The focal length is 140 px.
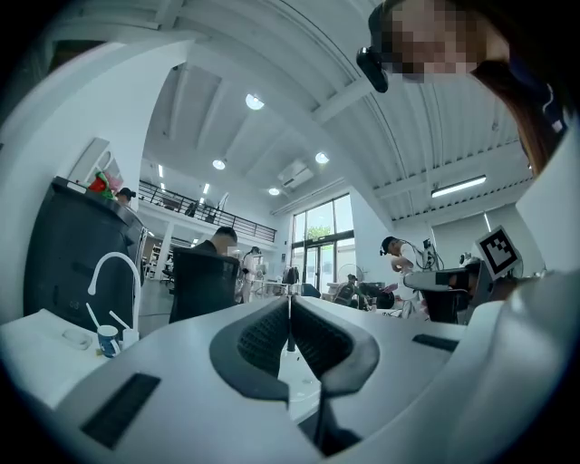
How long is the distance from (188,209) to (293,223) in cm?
524.1

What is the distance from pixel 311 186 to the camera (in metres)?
6.359

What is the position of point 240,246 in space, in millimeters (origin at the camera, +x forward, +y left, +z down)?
(6756, 2442, 828)

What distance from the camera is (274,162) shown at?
5848mm

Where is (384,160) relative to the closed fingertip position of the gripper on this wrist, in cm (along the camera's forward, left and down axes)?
(172.8, -156.6, -118.5)

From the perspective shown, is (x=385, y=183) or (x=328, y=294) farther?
(x=328, y=294)

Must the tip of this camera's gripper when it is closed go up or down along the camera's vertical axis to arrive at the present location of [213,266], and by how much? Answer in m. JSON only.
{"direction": "down", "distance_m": 0.203}

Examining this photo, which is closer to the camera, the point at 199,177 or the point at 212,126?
the point at 212,126

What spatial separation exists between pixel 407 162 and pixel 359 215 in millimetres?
3114

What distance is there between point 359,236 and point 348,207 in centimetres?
152.3

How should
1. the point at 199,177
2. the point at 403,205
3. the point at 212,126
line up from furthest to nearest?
the point at 199,177, the point at 212,126, the point at 403,205

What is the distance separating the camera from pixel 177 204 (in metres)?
4.973

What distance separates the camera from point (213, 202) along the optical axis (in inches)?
251.10

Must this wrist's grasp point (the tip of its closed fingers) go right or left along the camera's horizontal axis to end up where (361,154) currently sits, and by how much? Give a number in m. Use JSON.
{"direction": "right", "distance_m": 1.102}

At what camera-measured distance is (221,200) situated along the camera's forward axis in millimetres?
6340

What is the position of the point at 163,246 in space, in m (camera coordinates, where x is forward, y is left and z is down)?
(4.410, 5.060, 0.696)

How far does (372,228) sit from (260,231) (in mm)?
5461

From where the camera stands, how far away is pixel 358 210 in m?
4.815

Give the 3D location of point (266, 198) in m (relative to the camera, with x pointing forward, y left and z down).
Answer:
(7.946, 1.278, -1.835)

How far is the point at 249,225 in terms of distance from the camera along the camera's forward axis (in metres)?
7.094

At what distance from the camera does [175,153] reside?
4.492 m

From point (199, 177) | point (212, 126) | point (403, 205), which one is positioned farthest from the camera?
point (199, 177)

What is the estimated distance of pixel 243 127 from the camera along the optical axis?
169.87 inches

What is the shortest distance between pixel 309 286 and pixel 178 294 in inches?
75.56

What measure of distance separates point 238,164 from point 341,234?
562.3 centimetres

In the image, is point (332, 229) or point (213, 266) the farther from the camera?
point (332, 229)

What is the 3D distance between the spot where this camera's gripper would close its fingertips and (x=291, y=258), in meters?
6.867
